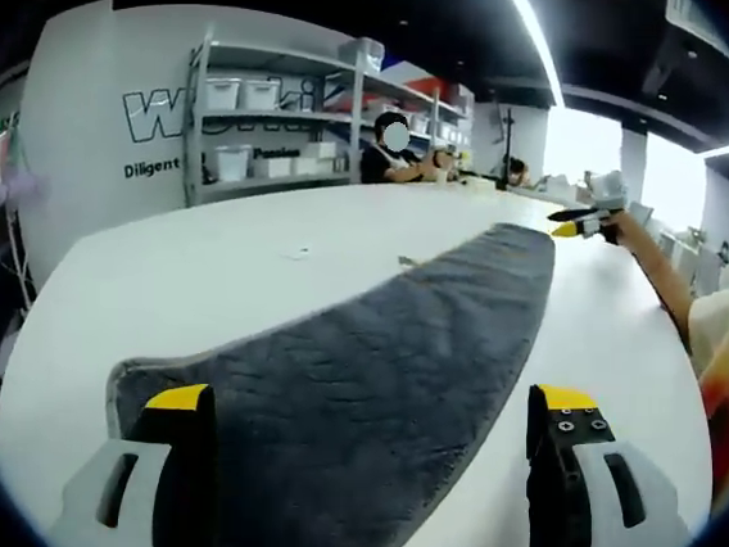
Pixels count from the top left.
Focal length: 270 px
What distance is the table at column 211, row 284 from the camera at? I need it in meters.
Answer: ~0.290 meters
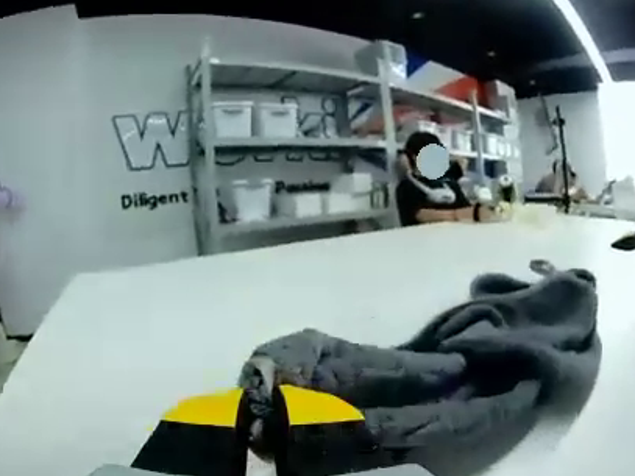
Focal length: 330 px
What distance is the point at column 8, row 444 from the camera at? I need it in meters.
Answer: ~0.141 meters
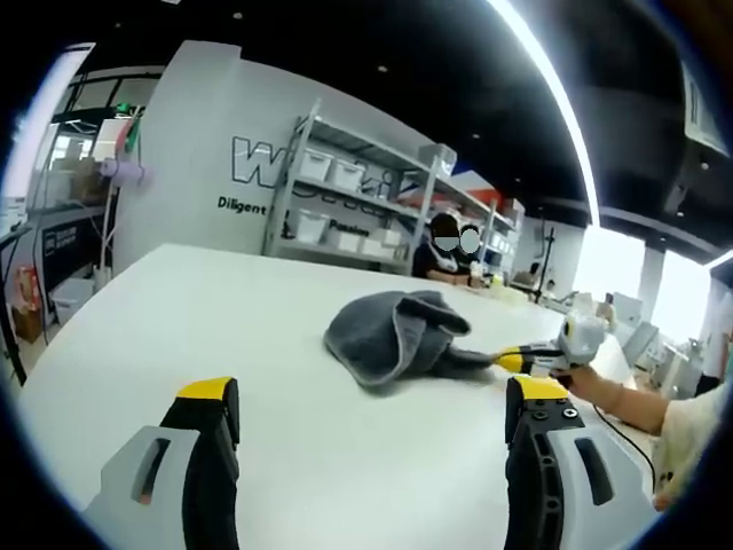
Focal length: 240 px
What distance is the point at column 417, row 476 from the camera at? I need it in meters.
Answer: ~0.148 meters
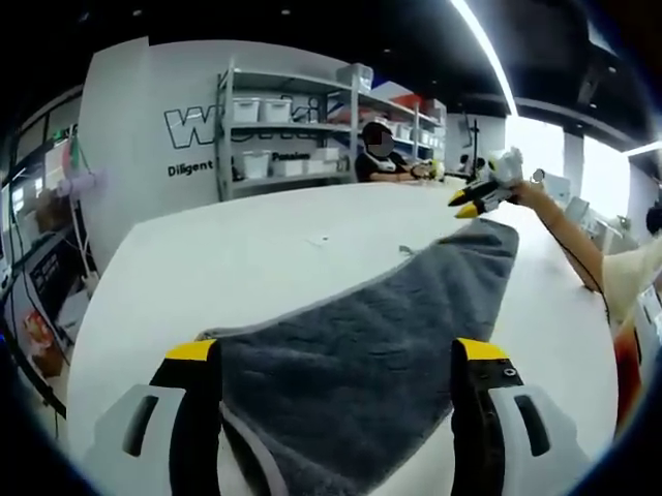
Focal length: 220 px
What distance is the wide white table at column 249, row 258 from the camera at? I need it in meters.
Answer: ~0.349 meters
